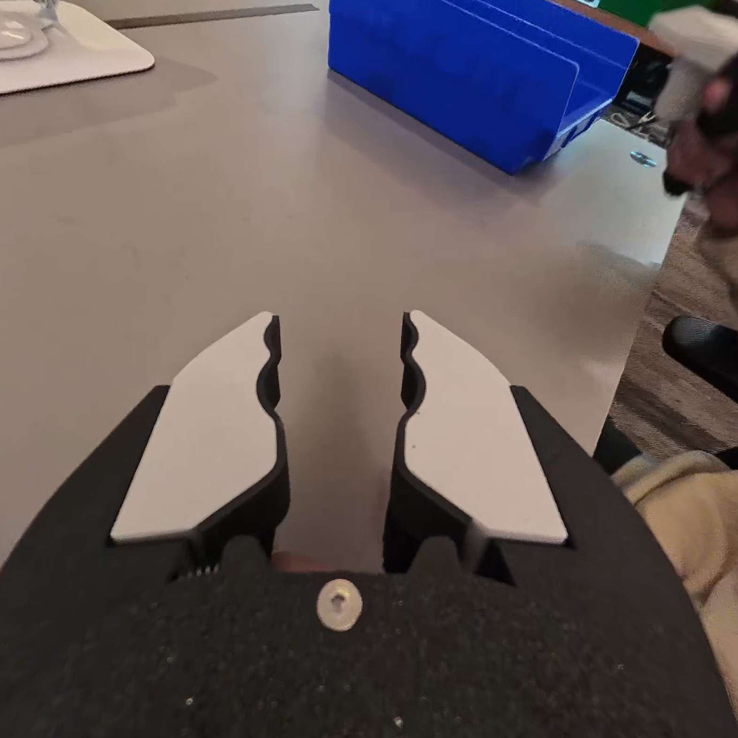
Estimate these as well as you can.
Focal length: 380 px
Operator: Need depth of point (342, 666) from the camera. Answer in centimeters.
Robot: Point (342, 666) is at a depth of 4.6 centimeters.
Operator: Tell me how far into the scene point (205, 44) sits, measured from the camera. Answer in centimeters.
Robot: Point (205, 44) is at a depth of 38.7 centimeters.
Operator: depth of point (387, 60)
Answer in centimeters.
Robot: From the viewpoint of this photo, point (387, 60) is 37.9 centimeters away.
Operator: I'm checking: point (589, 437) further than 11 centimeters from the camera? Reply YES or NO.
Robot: YES
